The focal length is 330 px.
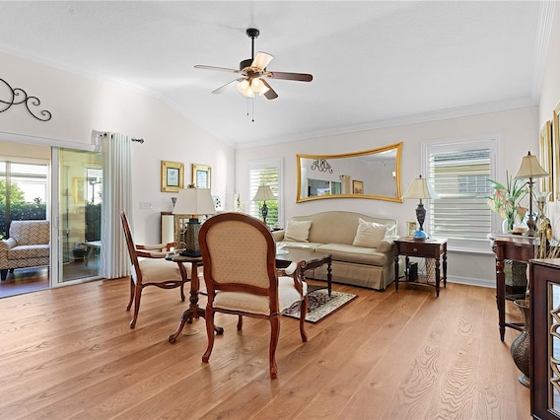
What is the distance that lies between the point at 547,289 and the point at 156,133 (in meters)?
5.59

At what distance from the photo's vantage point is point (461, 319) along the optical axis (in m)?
3.29

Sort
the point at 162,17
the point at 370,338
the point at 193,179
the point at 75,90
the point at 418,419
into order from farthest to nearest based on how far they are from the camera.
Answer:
the point at 193,179 → the point at 75,90 → the point at 162,17 → the point at 370,338 → the point at 418,419

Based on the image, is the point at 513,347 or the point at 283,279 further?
the point at 283,279

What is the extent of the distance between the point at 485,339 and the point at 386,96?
3.30m

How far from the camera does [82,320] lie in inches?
126

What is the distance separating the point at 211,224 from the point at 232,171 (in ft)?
16.6

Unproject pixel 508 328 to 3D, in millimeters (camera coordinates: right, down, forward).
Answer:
(2078, 1083, 3022)

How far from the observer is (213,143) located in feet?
22.1

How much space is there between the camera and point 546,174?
2.74 m

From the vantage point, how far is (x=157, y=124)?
5625mm

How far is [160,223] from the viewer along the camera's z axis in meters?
5.70

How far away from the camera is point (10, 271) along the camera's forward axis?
557 cm

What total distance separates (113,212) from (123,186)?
423 mm

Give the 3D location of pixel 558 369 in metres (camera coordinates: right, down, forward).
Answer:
(1.20, 0.69, 1.43)

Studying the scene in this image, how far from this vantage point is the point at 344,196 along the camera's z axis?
5824 millimetres

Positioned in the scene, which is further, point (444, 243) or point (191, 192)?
point (444, 243)

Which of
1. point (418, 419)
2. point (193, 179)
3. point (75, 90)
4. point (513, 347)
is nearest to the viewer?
point (418, 419)

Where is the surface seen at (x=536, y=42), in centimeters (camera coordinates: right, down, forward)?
(256, -167, 332)

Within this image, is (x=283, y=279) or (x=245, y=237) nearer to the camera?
(x=245, y=237)

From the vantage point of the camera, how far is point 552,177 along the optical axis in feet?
9.71

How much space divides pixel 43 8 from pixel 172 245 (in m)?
2.77

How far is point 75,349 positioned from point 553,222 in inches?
169
